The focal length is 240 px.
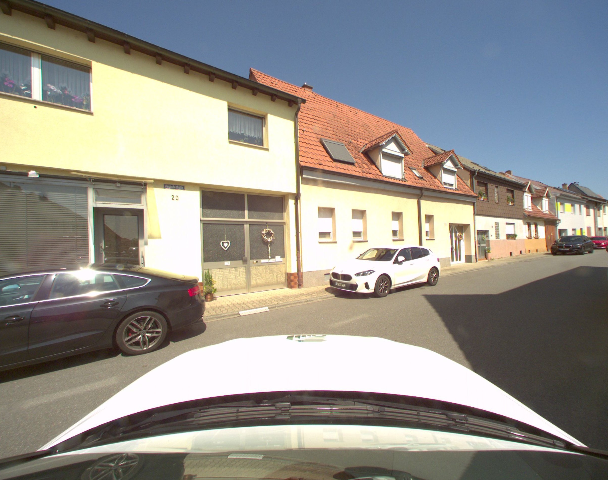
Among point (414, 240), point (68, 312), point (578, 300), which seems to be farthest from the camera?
point (414, 240)

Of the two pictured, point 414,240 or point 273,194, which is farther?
point 414,240

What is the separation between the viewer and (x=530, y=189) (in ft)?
76.8

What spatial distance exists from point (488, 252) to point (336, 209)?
14.1 meters

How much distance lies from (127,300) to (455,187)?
55.0 feet

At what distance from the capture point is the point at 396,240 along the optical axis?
455 inches

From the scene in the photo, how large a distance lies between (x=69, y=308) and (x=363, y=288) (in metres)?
6.10

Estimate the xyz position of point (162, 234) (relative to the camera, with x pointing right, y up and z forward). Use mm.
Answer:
(-3738, 139, 6396)

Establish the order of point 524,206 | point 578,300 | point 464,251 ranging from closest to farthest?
point 578,300, point 464,251, point 524,206

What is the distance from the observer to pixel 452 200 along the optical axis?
14.4 metres

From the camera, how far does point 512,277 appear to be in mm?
9188

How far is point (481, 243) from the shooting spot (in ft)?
55.5

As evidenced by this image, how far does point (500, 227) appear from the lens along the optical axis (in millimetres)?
18427

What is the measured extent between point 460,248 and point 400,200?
7.22 metres

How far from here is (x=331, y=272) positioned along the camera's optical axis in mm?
7802

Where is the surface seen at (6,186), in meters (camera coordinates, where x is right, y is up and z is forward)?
(-6.23, 1.11, 5.08)

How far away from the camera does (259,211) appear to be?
827 cm

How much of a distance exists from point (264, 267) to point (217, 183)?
304 cm

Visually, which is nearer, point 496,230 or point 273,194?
point 273,194

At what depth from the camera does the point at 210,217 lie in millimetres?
7373

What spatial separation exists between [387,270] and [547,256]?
19819 mm

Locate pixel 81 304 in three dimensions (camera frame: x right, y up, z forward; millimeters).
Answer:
(-3078, -881, 3345)

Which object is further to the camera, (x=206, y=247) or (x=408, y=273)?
(x=408, y=273)
